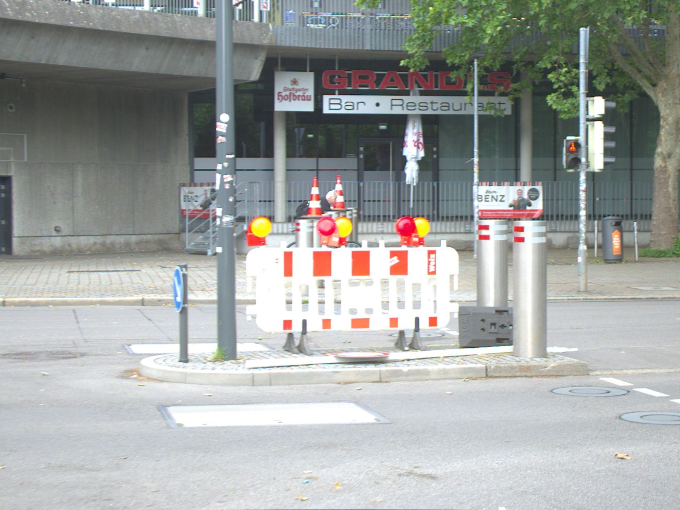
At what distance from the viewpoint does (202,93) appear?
43.4 m

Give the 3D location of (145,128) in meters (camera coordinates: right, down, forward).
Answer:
(-5.60, -3.59, 41.83)

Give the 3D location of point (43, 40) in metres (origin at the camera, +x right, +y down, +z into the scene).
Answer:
(-7.07, -5.09, 34.73)

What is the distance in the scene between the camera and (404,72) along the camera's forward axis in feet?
136

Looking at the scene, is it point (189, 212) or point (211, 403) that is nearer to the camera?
point (211, 403)

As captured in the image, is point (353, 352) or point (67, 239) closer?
point (353, 352)

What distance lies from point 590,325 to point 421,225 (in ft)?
69.3

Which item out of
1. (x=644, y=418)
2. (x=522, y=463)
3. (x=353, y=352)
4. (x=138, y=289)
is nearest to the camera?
(x=522, y=463)

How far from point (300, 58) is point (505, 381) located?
97.6 feet

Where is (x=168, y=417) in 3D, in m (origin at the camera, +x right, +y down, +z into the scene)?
(-1.29, 1.22, 11.00)

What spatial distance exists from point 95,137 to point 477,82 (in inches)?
432

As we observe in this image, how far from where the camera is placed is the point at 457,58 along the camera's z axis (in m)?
42.6

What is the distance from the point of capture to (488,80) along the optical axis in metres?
36.8

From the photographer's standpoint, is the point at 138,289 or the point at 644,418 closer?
the point at 644,418

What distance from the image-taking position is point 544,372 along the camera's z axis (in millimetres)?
13315

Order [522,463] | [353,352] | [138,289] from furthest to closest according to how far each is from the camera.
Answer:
1. [138,289]
2. [353,352]
3. [522,463]

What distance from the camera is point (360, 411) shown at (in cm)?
1146

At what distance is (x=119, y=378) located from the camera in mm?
13347

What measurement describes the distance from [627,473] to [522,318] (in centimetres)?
583

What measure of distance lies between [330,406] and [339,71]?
30.1m

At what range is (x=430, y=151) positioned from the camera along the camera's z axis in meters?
42.2

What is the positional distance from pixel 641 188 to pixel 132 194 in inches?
629

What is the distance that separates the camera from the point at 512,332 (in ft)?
48.1
